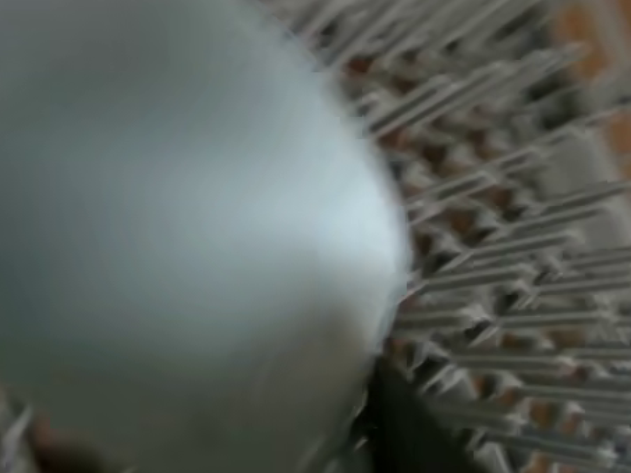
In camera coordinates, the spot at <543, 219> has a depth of 367 mm.
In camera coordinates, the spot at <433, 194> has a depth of 326 mm.
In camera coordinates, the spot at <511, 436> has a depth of 309 mm.
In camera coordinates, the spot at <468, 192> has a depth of 344 mm.
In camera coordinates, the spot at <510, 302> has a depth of 341 mm.
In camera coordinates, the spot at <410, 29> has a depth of 335 mm.
